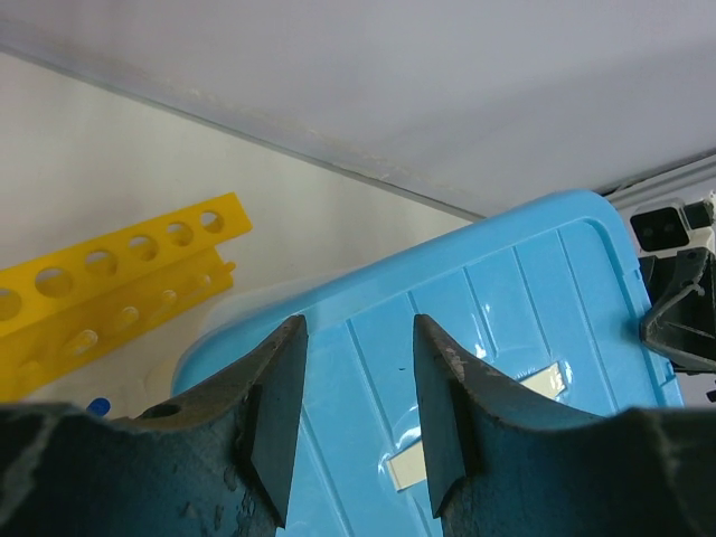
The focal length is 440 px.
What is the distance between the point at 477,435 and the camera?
0.223ft

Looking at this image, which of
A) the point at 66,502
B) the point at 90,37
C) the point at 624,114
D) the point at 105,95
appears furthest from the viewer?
the point at 624,114

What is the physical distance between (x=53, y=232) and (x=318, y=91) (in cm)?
31.0

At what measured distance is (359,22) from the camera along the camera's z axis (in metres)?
0.43

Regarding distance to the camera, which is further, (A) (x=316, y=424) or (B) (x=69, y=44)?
(B) (x=69, y=44)

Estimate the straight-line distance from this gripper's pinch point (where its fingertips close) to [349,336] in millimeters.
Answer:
108

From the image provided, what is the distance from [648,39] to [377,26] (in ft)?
1.04

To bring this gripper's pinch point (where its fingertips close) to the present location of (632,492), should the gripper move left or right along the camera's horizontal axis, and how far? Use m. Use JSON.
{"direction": "right", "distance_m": 0.024}

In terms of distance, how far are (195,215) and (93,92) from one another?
7.55 inches

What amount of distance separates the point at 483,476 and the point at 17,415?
0.190ft

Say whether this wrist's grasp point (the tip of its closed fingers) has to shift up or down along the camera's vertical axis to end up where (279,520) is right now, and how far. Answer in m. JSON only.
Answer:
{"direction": "down", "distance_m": 0.039}

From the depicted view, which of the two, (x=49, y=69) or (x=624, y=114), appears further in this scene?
(x=624, y=114)

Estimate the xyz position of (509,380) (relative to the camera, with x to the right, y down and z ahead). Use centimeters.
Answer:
(3.0, 2.4, 9.0)

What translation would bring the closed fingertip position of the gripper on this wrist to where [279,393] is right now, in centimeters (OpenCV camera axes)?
(-1.7, 0.9, -5.2)

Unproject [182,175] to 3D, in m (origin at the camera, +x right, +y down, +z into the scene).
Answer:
(-0.198, -0.100, 0.472)

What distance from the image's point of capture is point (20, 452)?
32 mm

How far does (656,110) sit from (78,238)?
0.75 meters

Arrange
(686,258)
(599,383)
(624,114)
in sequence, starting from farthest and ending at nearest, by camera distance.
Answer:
(624,114)
(686,258)
(599,383)

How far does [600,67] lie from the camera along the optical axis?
52.9 centimetres

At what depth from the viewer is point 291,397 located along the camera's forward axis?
0.379ft

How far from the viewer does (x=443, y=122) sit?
59.7 cm

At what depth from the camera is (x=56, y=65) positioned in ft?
1.37

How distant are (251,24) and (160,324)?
11.81 inches

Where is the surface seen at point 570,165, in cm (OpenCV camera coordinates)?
(35.7, -17.8, 75.4)

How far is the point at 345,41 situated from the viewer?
447 millimetres

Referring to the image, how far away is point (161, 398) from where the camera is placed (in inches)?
15.56

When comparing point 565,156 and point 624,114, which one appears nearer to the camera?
point 624,114
